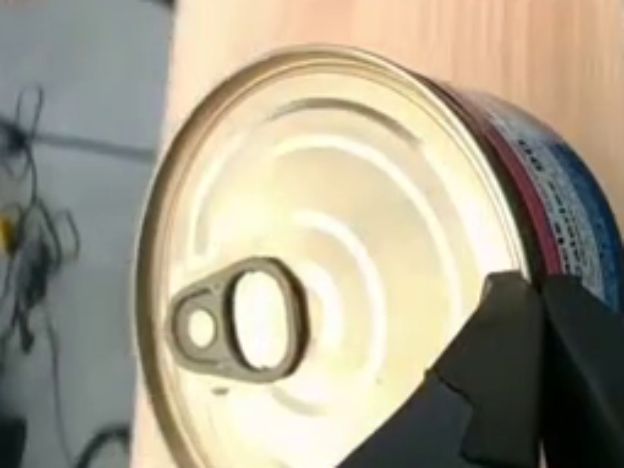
Between point 245,219 and point 402,234, the more distant from the lens is point 245,219.
The straight-line distance between point 245,219 and point 451,94 is 0.045 metres.
Relative to the camera, point 72,317 sits at a depth of 2.160 metres.
The distance from the camera to point 270,268 is 0.133 metres.
